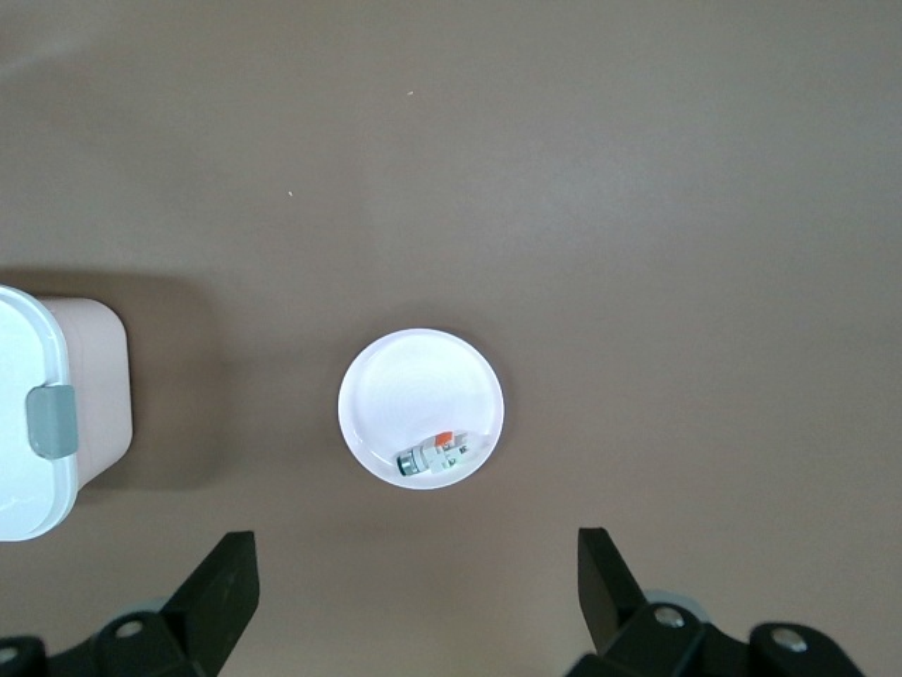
Query: Can you see if the pale pink plate near (x=410, y=382) is left of the fingertips? Return a boolean.
Result: True
Query: Looking down the gripper's axis, how far ahead of the tips is the small white switch near (x=433, y=454)? Roughly is fine. Write numbers in words.
Result: Seventeen inches.
Query: How far to go forward till I'm level with the pale pink plate near (x=410, y=382)? Roughly is fine. Write numbers in words.
Result: Eighteen inches.
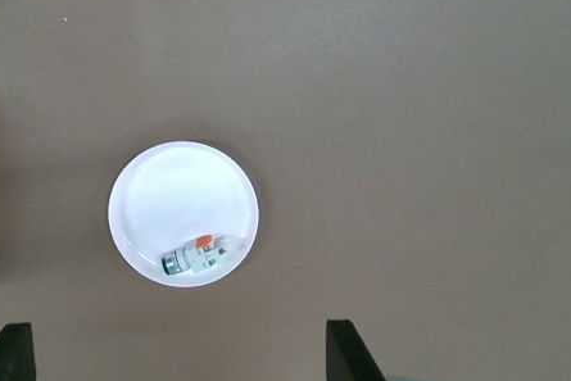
Query: Looking down the gripper's axis, how far ahead of the tips is the white switch? Roughly is fine. Write numbers in words.
Result: Seventeen inches.
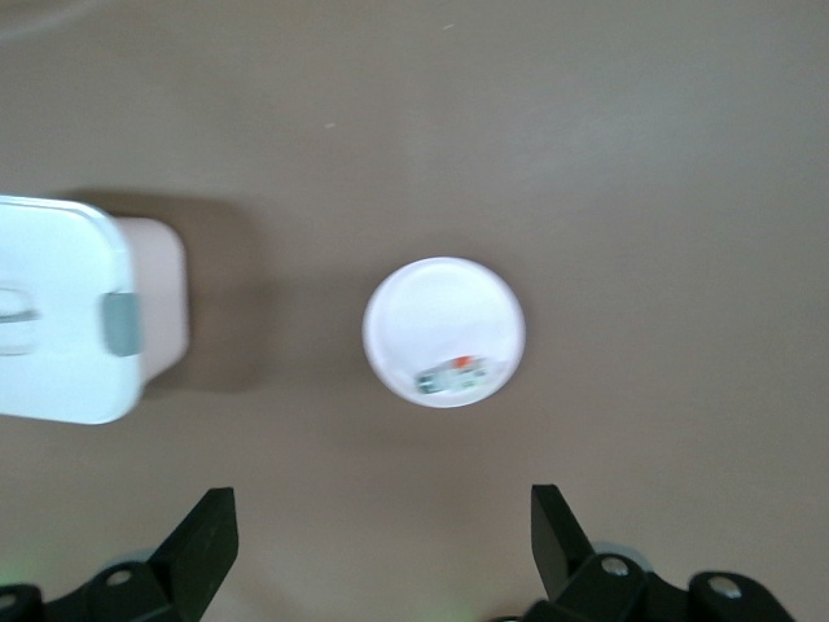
Query: Looking down the gripper's axis, how far ahead of the tips is the pink plate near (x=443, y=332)? Roughly is fine. Write numbers in words.
Result: Seventeen inches.
